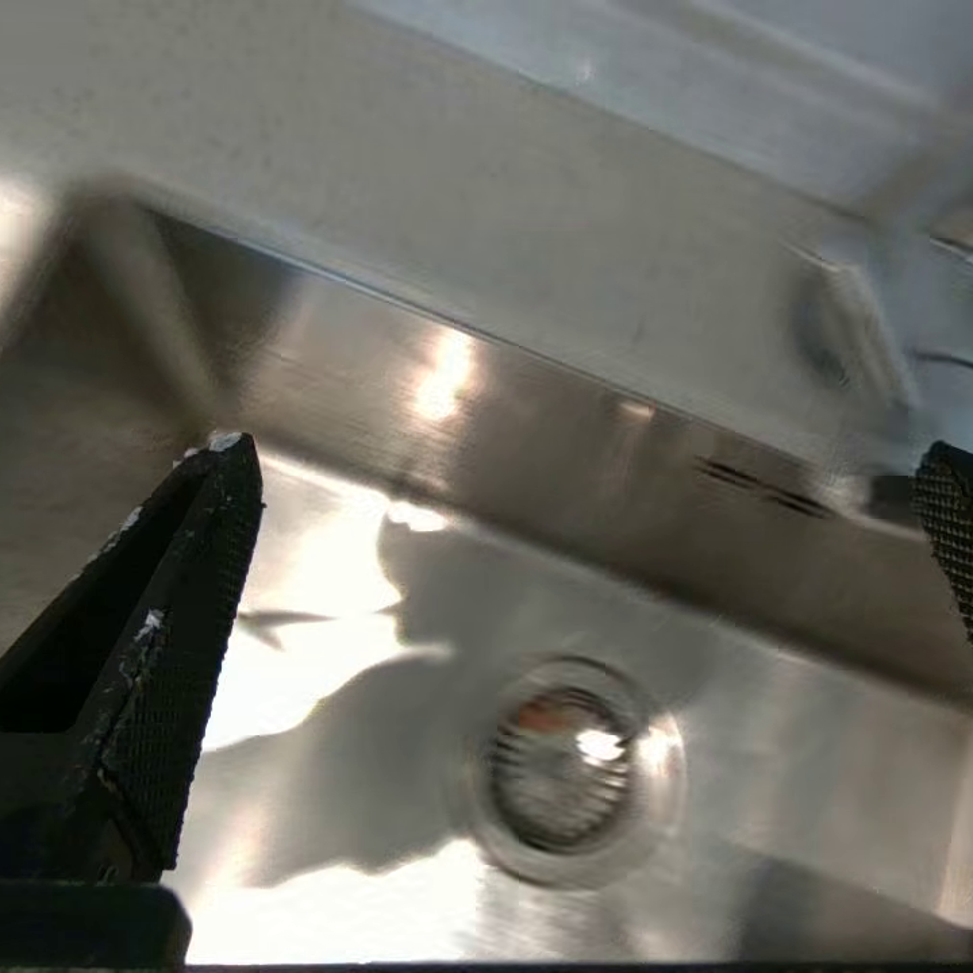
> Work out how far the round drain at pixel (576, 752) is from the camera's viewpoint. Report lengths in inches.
That's 18.6 in.
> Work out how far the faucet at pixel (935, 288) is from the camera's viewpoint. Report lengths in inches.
That's 8.6 in.
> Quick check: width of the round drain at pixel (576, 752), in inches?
Best guess: 4.5 in.
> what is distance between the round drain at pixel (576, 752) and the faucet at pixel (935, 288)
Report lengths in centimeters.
About 32.5 cm apart.
